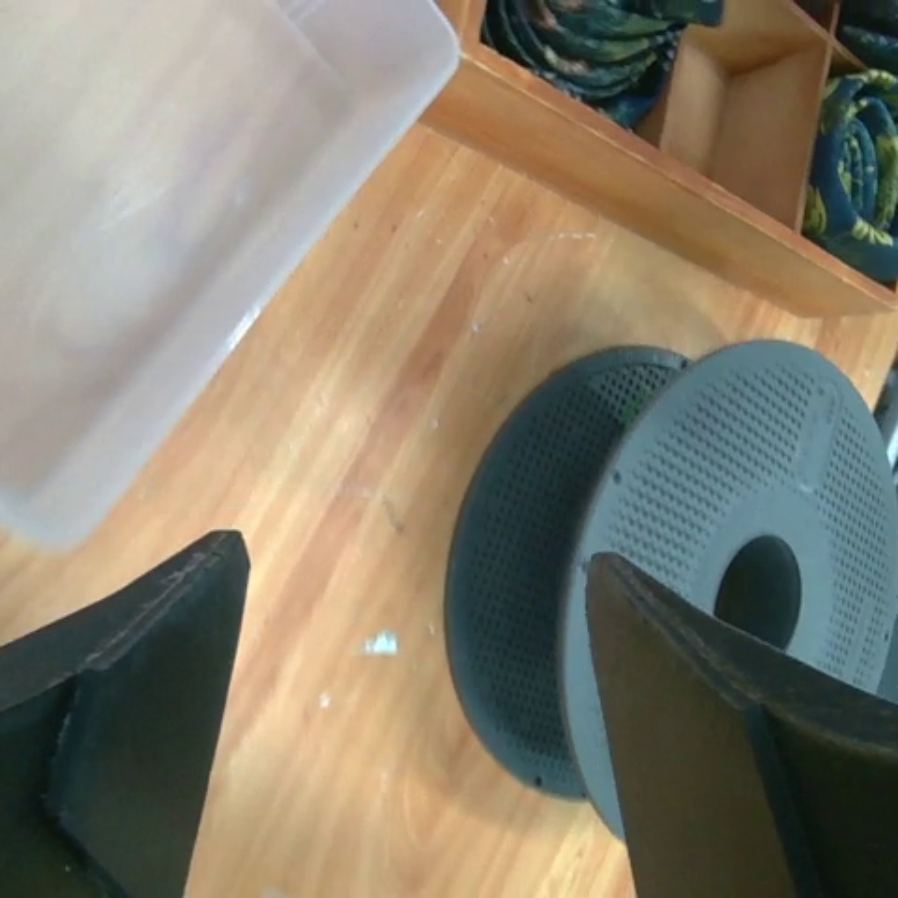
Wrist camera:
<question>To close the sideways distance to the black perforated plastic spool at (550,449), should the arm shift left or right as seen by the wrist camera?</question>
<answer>right</answer>
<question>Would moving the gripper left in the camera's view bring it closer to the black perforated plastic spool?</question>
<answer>no</answer>
